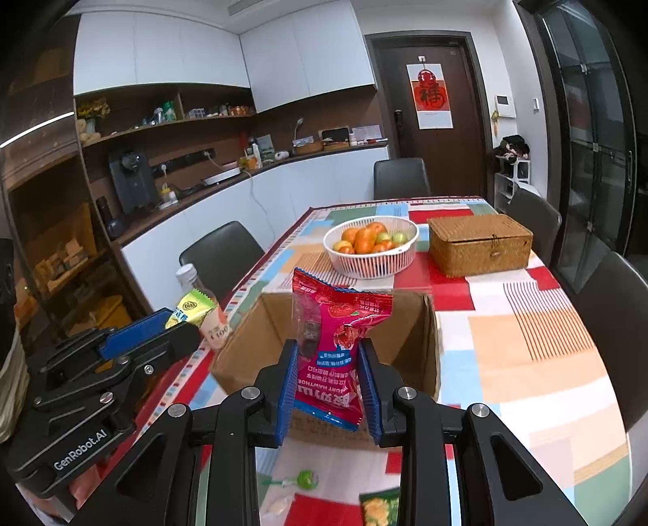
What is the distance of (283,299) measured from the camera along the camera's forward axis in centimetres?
34.5

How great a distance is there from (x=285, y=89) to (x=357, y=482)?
2.29 m

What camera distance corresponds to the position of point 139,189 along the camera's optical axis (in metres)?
1.07

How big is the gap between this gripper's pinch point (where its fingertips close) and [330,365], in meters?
0.02

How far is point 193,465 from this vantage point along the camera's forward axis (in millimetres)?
51

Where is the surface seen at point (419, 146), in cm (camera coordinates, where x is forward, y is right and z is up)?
(201.5, 87.2, 125.3)

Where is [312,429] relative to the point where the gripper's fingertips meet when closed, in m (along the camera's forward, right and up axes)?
(0.119, -0.019, -0.136)

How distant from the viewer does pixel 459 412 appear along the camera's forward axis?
0.07m

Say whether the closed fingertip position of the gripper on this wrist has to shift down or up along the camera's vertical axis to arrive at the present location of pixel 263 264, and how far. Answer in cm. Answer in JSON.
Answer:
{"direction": "up", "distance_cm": 8.3}

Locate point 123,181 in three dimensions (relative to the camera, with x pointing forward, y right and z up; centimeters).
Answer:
(95.6, -112.7, 53.6)

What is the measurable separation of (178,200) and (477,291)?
1.56m

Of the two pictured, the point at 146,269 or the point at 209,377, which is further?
the point at 146,269

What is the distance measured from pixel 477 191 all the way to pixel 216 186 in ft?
7.62

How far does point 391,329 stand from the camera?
1.060ft

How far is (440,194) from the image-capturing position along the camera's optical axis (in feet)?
7.28

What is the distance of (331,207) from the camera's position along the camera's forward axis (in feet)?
4.01

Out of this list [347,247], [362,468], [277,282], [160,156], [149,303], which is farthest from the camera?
[160,156]

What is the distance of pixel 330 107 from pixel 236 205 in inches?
51.07

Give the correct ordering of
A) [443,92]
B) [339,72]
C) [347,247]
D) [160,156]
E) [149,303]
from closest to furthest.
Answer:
[347,247], [149,303], [160,156], [339,72], [443,92]

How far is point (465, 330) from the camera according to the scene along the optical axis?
0.40 meters

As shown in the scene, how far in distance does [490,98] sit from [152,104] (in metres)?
2.63

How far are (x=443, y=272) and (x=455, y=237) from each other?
0.308ft

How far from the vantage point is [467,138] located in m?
1.83

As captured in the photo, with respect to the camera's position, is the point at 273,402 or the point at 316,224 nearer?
the point at 273,402

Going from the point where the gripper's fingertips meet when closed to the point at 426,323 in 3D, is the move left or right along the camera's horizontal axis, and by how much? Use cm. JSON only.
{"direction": "right", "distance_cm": 11.8}

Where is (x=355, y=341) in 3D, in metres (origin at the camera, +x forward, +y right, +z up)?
(0.113, 0.013, -0.029)

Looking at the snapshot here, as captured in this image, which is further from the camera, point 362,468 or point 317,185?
point 317,185
